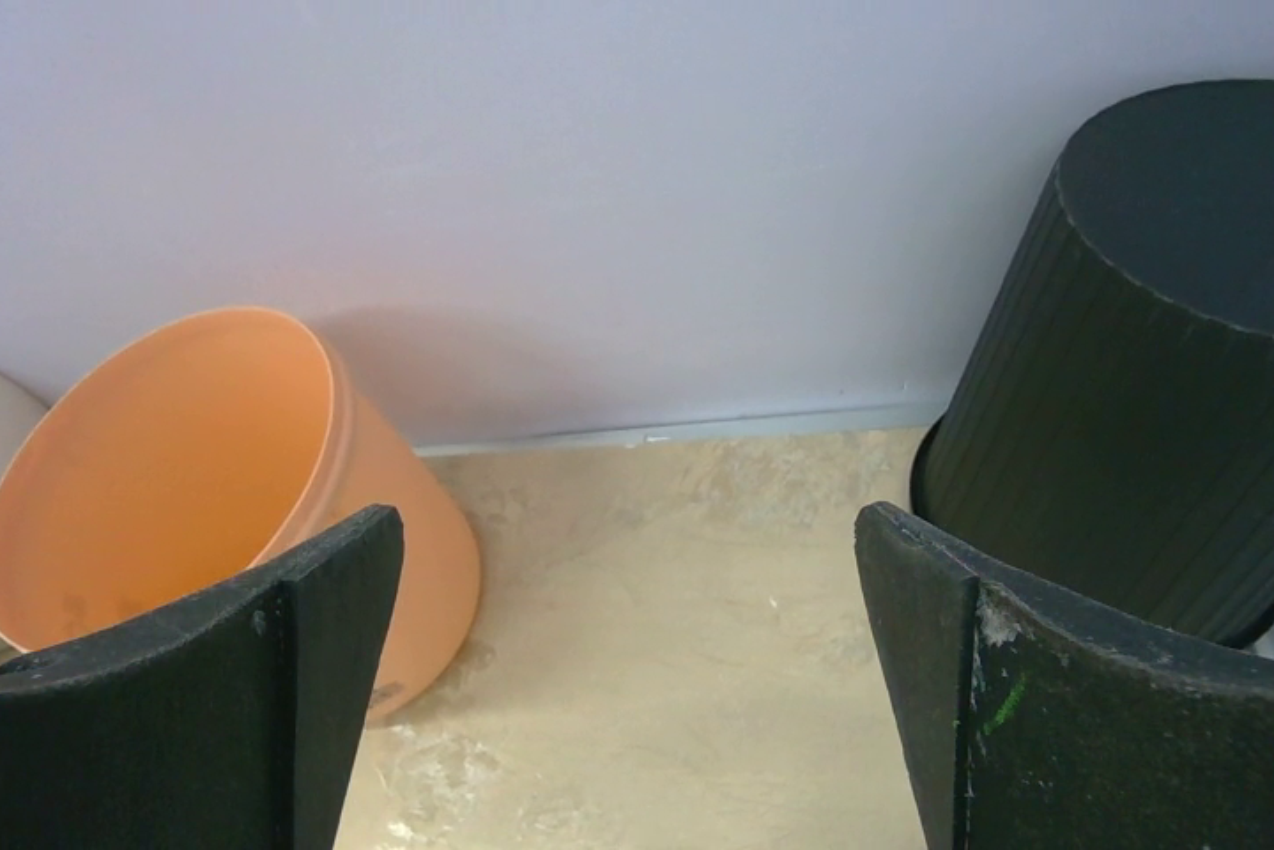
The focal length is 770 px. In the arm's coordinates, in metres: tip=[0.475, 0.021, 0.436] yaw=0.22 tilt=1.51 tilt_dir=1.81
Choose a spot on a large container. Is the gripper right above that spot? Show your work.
Large container: pixel (1143, 461)
Going straight down, the gripper lands at: (802, 825)
Error right in the image ≈ 0.187 m
Error up in the image ≈ 0.119 m
Image right, in the arm's axes = (cos(yaw), sin(yaw)) = (cos(0.22), sin(0.22)) = (0.976, 0.218)
Image up, in the arm's axes = (-sin(yaw), cos(yaw)) = (-0.218, 0.976)
Move = error right × image right + error up × image up = 0.187 × (0.976, 0.218) + 0.119 × (-0.218, 0.976) = (0.157, 0.157) m
New position = tip + move = (0.475, 0.021) + (0.157, 0.157) = (0.632, 0.178) m
Distance to move = √(0.157² + 0.157²) = 0.222 m
Lined up (within 0.02 m)? 0.222 ≥ 0.02, so no
